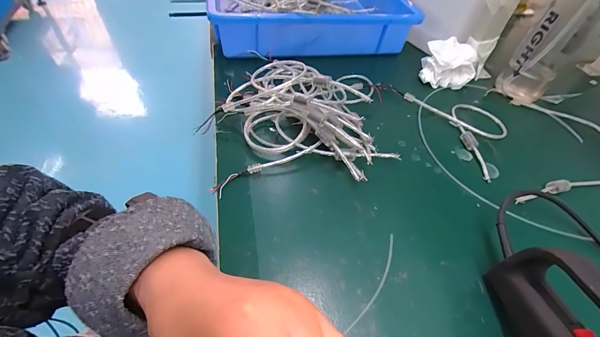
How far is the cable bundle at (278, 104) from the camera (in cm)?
40.8
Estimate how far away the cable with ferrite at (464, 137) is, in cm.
47.1
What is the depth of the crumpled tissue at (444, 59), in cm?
51.9
